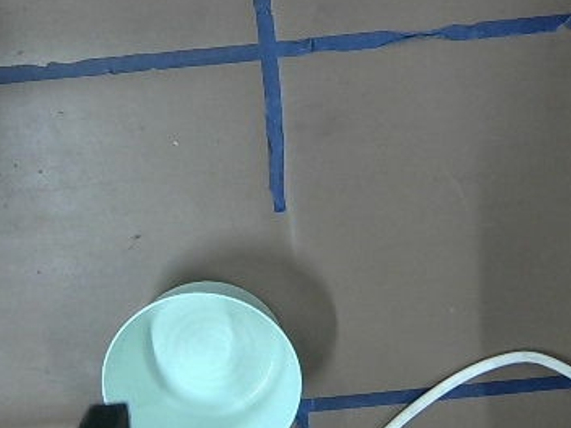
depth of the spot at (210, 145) 458 millimetres.
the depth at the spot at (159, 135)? 456 millimetres.
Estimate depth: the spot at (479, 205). 469 millimetres.
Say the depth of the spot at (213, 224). 475 millimetres.
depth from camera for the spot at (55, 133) 457 millimetres.
